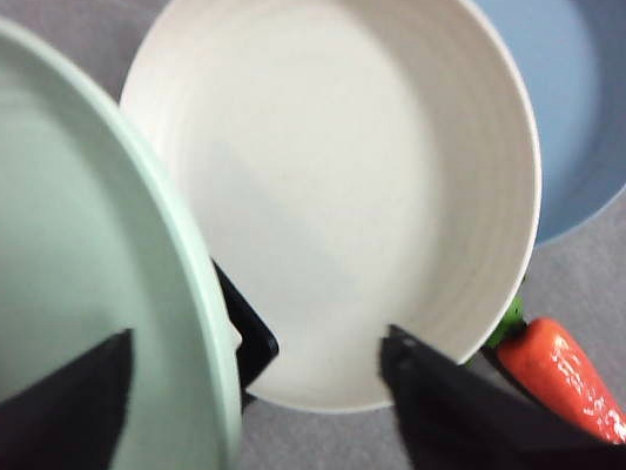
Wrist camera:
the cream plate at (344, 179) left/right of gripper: Right
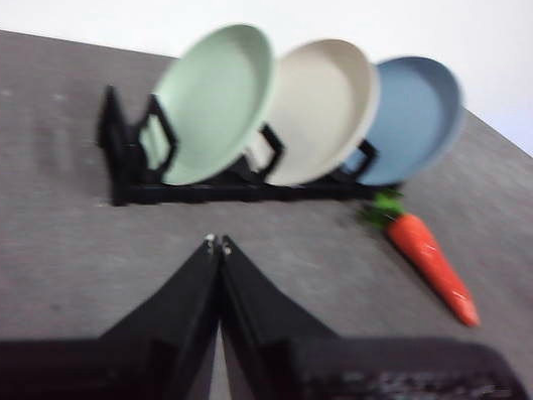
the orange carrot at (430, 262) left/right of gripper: Right
